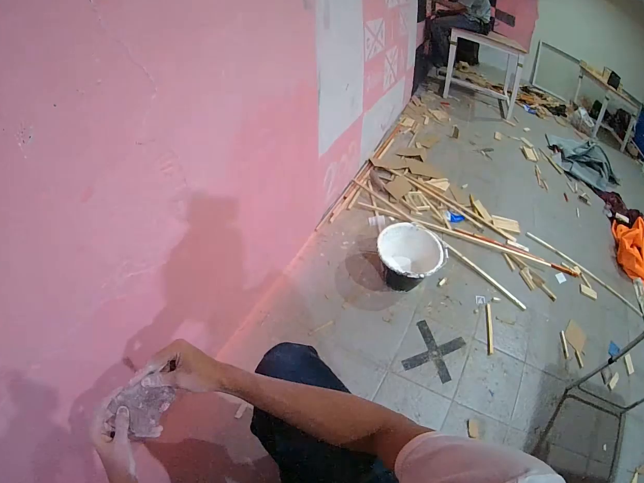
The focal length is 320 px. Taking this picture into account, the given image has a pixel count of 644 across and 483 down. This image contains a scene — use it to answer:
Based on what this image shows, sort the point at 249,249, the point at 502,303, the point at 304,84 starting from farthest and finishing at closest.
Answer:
the point at 502,303
the point at 249,249
the point at 304,84

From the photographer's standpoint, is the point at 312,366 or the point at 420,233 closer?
the point at 312,366

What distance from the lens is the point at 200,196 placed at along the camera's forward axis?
0.78 m

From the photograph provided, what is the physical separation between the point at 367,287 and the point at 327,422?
1061 millimetres

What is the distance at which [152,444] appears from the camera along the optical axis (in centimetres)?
92.0

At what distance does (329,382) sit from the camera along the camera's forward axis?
20.24 inches

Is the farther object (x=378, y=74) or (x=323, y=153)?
(x=378, y=74)

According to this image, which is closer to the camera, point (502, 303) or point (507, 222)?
point (502, 303)

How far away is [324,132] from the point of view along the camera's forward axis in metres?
1.33

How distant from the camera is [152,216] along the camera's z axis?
63.2 centimetres

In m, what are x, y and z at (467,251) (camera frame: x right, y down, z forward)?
(0.798, 0.047, 1.599)

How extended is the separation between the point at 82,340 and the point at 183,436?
2.120ft

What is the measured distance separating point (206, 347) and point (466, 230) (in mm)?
1490

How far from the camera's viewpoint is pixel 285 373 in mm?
517

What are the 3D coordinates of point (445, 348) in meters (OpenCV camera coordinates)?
(0.550, 0.446, 1.244)

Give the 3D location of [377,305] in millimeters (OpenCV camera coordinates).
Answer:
(250, 278, 1369)

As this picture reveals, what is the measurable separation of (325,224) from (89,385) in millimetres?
1326

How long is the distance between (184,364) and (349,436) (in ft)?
0.88

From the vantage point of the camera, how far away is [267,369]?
21.13 inches

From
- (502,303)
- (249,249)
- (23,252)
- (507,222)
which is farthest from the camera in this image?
(507,222)

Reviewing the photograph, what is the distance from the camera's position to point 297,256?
59.78 inches

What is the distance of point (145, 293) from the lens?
68.5cm

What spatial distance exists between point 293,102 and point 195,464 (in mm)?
1411
